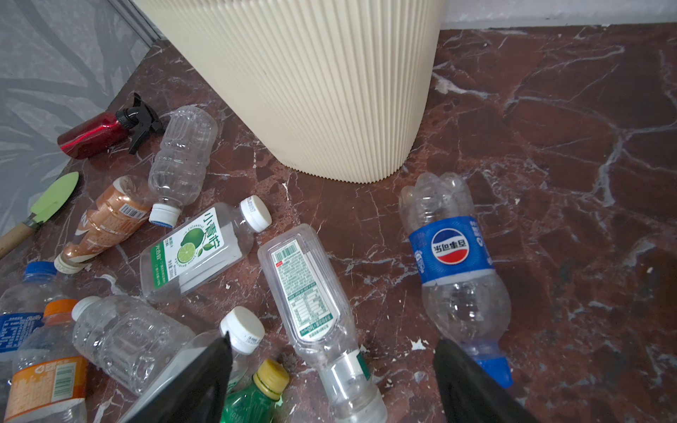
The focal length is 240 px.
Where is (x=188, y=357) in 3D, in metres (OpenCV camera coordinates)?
(-0.122, 0.117, 0.206)

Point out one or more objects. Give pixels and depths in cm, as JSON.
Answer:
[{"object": "white-green label", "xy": [315, 289], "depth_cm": 19.9}, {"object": "blue-labelled bottle", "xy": [454, 256], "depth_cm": 18.2}]

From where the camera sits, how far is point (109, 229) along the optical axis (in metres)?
0.320

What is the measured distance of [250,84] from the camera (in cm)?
18.7

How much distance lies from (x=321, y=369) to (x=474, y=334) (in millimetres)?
118

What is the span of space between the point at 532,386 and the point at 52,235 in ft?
2.261

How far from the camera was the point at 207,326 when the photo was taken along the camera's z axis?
27.8cm

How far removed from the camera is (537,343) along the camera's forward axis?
196 mm

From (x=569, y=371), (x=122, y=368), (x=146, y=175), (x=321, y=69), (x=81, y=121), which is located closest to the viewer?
(x=321, y=69)

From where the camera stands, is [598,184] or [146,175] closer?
[598,184]

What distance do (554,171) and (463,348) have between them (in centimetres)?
19.5

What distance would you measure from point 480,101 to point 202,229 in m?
0.363

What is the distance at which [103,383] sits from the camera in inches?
11.26

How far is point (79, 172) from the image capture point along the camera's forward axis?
18.17 inches

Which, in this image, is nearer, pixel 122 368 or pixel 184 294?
pixel 122 368

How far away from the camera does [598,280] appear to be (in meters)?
0.201

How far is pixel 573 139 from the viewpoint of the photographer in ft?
0.808

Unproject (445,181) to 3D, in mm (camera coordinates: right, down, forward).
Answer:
(101, -26, 207)
